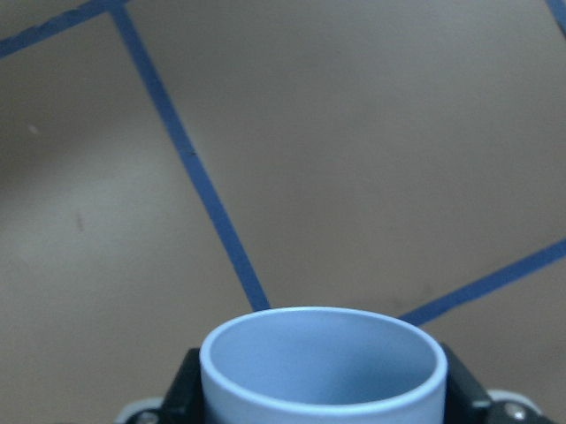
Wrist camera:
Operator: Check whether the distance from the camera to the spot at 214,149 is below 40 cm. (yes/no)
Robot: Yes
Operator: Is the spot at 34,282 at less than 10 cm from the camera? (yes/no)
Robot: No
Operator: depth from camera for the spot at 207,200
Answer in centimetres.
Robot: The distance between the lens and the spot at 207,200 is 23.8 cm.
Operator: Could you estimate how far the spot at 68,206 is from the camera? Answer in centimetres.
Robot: The depth of the spot at 68,206 is 23.5 cm.
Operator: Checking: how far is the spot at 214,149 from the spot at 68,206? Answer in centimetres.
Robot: The real-world distance between the spot at 214,149 and the spot at 68,206 is approximately 9.0 cm.
